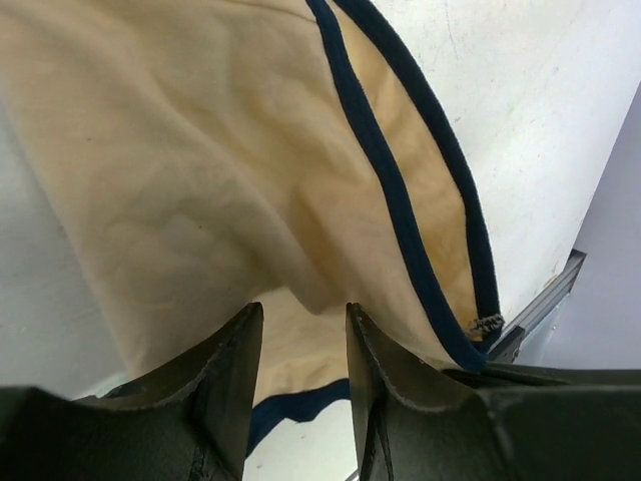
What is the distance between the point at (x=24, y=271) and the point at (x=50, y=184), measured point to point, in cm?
Approximately 2.5 cm.
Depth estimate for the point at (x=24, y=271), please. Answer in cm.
10.1 cm.
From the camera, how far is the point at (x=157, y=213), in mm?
Depth: 115 mm.
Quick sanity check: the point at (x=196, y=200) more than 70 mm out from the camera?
Yes
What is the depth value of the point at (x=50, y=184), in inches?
The camera is 3.8 in from the point at (x=50, y=184).
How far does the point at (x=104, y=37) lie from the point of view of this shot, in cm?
The depth is 9.0 cm.
